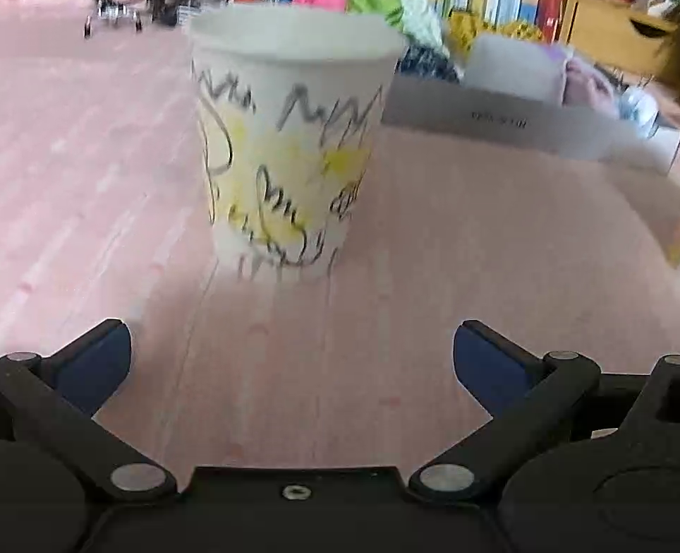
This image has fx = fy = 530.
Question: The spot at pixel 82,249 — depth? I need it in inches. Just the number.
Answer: 7.5

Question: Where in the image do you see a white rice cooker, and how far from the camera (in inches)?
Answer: white rice cooker not found

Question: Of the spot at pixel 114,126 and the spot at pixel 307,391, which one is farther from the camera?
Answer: spot at pixel 114,126

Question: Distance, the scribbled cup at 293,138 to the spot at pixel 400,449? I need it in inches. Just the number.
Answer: 3.9

